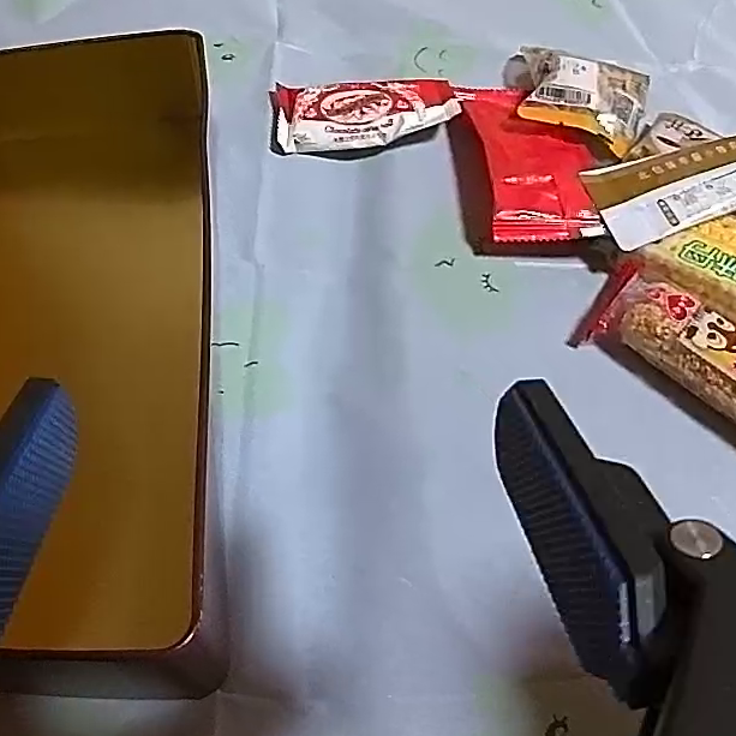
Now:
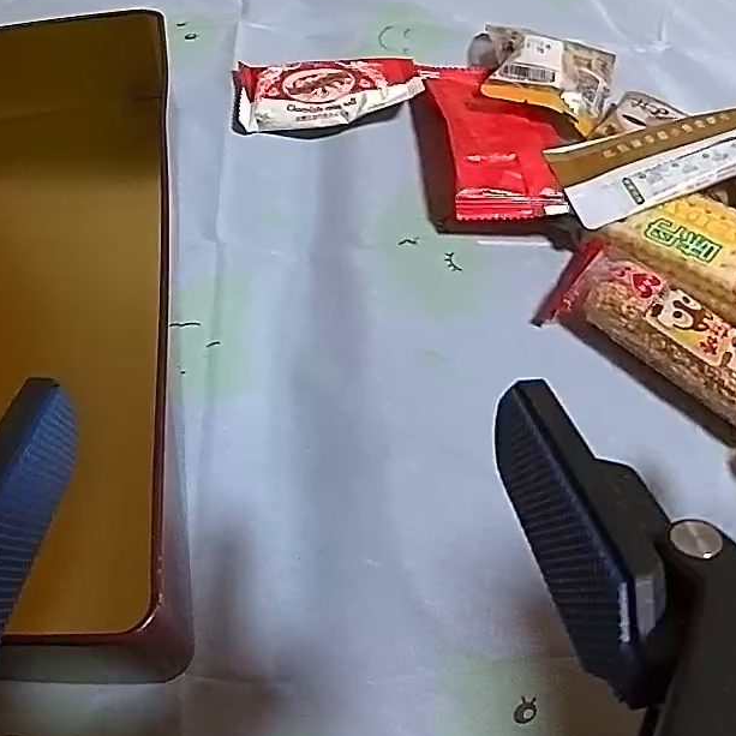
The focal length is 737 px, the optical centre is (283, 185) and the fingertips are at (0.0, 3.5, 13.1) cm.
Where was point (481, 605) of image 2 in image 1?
[515, 624]
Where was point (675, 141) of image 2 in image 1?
[708, 162]
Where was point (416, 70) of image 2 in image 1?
[452, 91]
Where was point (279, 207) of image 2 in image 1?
[316, 228]
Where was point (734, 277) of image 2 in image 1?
out of view
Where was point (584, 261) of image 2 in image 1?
[619, 282]
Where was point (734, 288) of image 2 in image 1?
out of view
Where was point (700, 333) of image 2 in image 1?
[734, 354]
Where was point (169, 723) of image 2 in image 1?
out of view
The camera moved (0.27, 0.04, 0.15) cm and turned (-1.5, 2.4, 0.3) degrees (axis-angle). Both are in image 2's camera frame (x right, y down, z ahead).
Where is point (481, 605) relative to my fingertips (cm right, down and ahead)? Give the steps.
Match in image 1: (515, 624)
Lens distortion: too large to triangulate
Depth by eye ≈ 18.1 cm
Right of the camera ≈ 5.7 cm
Down from the camera ≈ 12.0 cm
Offset = (right, down, depth) - fingertips = (5.7, 12.0, 18.1) - (0.0, 3.5, 13.1) = (5.7, 8.5, 5.0) cm
Between the fingers? no
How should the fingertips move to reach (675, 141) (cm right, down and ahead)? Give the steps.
Match in image 1: (708, 162)
Lens distortion: too large to triangulate
Depth by eye ≈ 29.2 cm
Right of the camera ≈ 17.3 cm
Down from the camera ≈ -1.9 cm
Offset = (right, down, depth) - fingertips = (17.3, -1.9, 29.2) - (0.0, 3.5, 13.1) = (17.3, -5.4, 16.1) cm
Between the fingers? no
